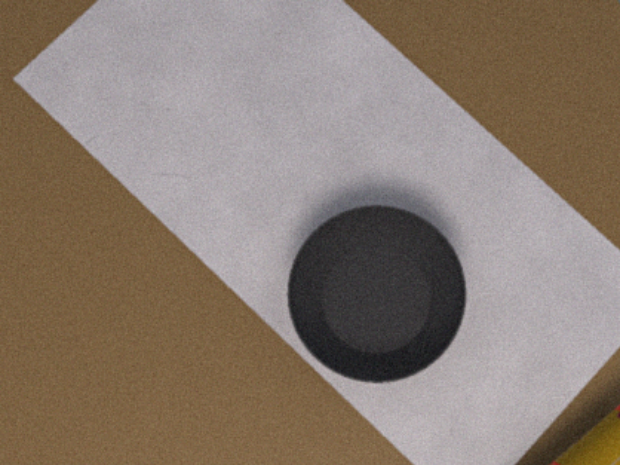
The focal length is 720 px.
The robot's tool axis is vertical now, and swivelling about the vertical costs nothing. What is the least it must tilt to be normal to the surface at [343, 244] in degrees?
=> 53
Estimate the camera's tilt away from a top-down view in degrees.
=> 13
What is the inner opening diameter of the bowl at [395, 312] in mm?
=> 109
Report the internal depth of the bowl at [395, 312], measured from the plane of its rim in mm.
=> 34
